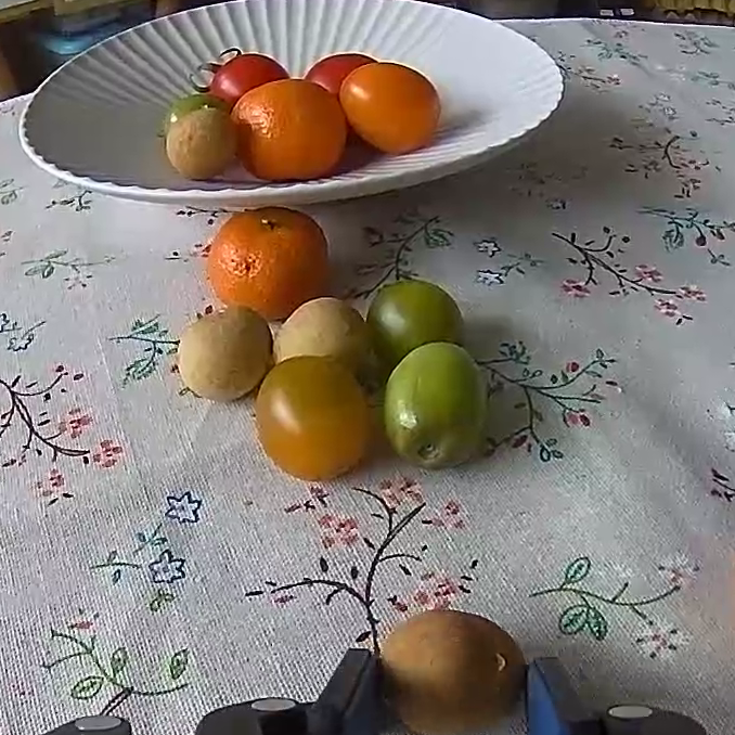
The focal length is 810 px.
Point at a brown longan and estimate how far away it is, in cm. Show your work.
Position in the image: (454, 670)
Edges: (390, 686), (523, 653)
Size in the image = sqrt((523 - 390)^2 + (686 - 653)^2) = 137 px
Physical size ≈ 2.7 cm
Distance from the camera = focal length * physical size / size in the image = 810 * 2.7 / 137 = 16.0 cm
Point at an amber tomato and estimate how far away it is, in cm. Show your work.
Position in the image: (313, 416)
Edges: (256, 430), (379, 404)
Size in the image = sqrt((379 - 256)^2 + (430 - 404)^2) = 126 px
Physical size ≈ 3.1 cm
Distance from the camera = focal length * physical size / size in the image = 810 * 3.1 / 126 = 19.9 cm
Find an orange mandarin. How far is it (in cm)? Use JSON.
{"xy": [287, 127], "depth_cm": 25.7}
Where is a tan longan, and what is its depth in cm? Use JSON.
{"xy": [200, 141], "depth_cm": 24.7}
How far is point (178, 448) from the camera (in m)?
0.206
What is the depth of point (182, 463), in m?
0.203
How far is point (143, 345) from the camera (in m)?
0.233
